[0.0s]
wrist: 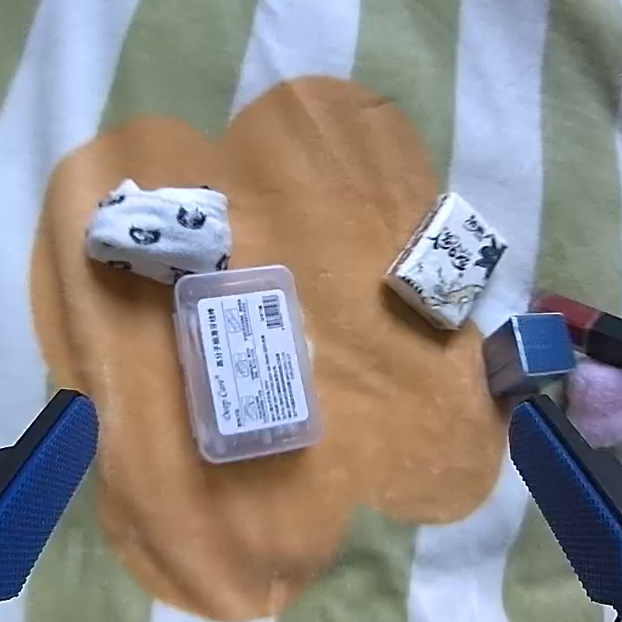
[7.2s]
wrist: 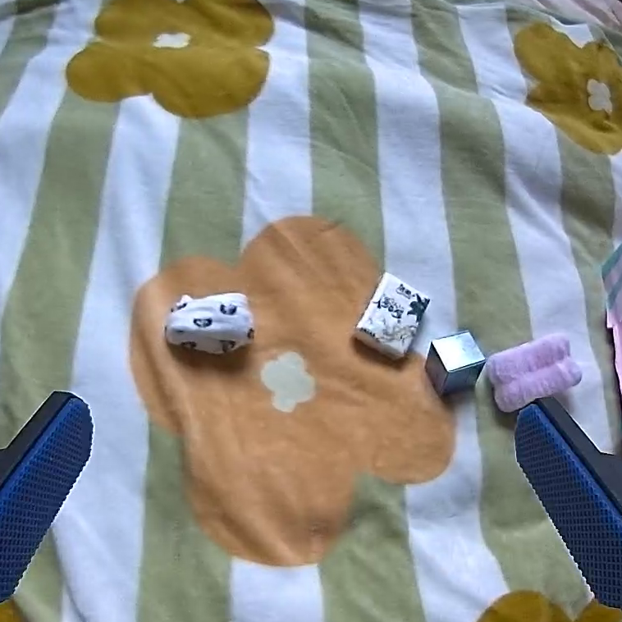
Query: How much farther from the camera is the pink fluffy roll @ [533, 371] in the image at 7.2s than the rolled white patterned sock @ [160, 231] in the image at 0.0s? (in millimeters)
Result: 158
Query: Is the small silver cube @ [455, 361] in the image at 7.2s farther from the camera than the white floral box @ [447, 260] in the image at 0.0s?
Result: yes
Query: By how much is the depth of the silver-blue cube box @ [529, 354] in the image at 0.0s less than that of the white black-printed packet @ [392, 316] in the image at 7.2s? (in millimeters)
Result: 183
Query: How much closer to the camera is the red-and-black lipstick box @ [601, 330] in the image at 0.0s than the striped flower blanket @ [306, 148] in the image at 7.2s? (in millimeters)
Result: 263
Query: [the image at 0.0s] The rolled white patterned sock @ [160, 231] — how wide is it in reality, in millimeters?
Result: 45
